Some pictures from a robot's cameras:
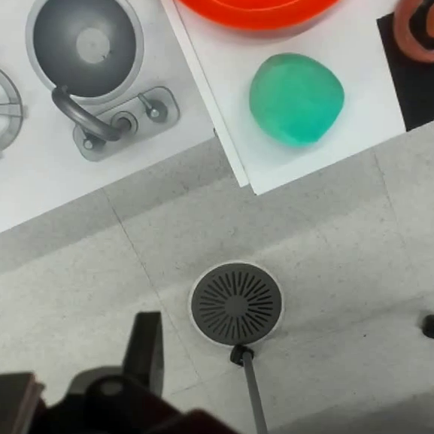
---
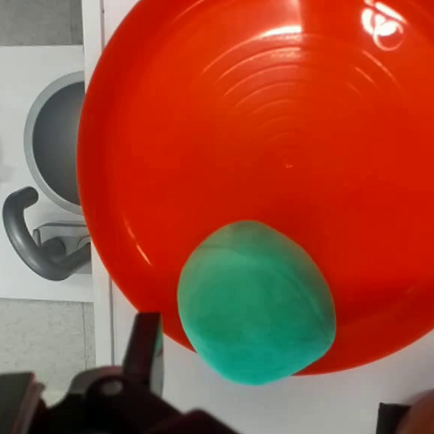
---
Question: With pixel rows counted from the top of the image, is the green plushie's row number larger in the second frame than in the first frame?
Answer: yes

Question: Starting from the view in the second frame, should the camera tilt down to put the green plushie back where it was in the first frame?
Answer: yes

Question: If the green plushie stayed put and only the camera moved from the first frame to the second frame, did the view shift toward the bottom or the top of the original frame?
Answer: the top

